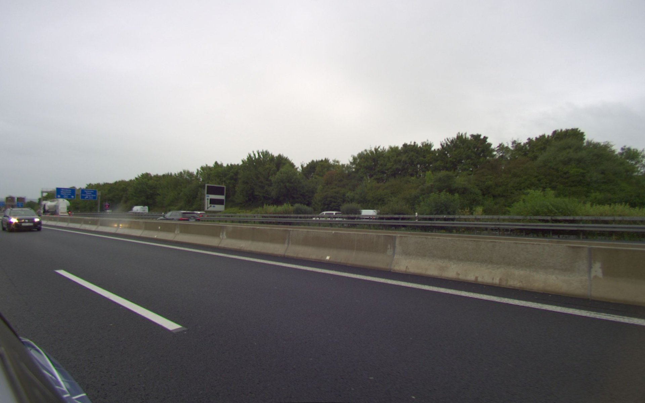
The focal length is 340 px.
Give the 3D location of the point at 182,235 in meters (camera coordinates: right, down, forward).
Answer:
(-5.71, 1.43, 14.24)

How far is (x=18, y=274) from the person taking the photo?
299 inches

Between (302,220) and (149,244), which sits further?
(302,220)

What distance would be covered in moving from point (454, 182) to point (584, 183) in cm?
1344

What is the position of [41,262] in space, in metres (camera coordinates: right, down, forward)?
(-7.78, 1.69, 9.46)

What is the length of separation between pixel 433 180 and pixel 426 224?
74.2 ft

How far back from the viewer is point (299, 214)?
33.0m

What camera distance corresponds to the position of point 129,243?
14.2 m

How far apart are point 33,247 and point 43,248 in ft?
3.40

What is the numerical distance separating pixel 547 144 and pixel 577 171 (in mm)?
8183

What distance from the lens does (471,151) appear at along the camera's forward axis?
48361mm

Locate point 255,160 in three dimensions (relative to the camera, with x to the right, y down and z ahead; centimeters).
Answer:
(-1342, -849, 7260)

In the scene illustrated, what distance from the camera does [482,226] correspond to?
20.8 m

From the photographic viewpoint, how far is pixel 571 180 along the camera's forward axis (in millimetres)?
37740

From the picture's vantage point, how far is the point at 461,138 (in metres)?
49.3

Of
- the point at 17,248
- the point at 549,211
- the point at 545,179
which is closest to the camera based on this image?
the point at 17,248

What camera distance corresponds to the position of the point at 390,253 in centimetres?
766

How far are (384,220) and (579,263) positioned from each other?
20453 mm

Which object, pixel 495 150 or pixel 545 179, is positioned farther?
pixel 495 150

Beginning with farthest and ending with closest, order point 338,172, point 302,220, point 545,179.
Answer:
point 338,172
point 545,179
point 302,220

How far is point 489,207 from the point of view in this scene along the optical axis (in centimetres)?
4026

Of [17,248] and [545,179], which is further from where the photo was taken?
[545,179]

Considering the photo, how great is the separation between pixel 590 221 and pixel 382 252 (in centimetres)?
1709
